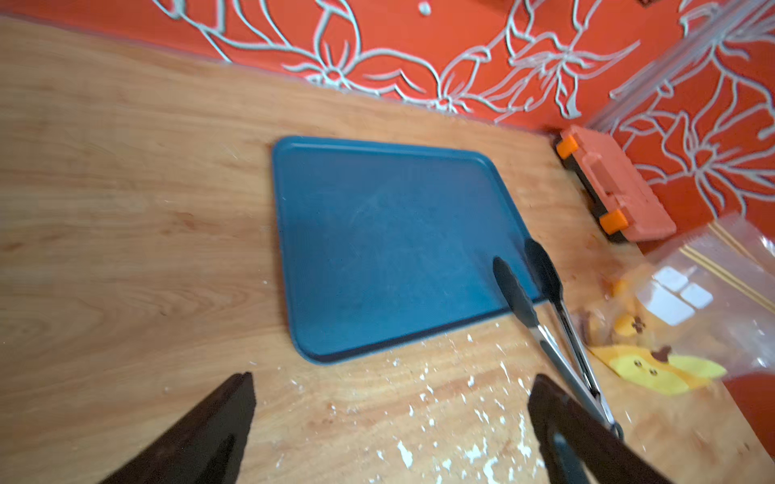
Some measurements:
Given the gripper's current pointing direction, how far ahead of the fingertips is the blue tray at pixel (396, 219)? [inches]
About 10.9 in

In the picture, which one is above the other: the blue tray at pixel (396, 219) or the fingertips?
The blue tray at pixel (396, 219)

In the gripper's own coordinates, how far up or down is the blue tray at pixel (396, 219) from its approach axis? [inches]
Down: 2.5 in

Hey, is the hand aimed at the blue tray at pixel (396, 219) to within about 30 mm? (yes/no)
No

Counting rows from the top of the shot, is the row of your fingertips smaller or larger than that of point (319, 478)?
Smaller

